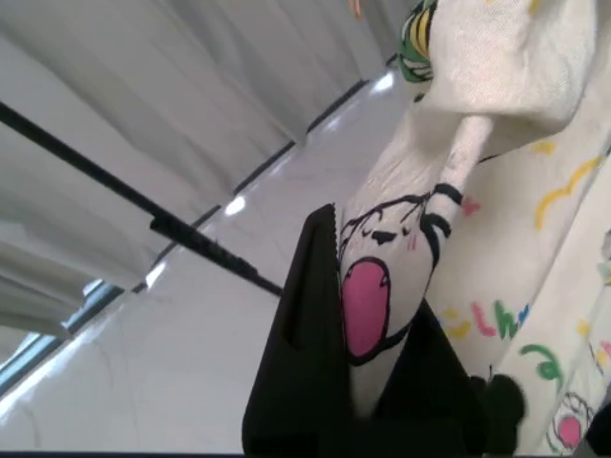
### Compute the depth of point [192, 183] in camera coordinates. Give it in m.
1.65m.

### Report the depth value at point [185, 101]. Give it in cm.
142cm.

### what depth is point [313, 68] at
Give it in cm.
158cm.

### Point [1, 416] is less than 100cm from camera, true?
No.

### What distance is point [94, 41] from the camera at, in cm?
118cm.

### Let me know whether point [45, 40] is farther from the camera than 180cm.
No.

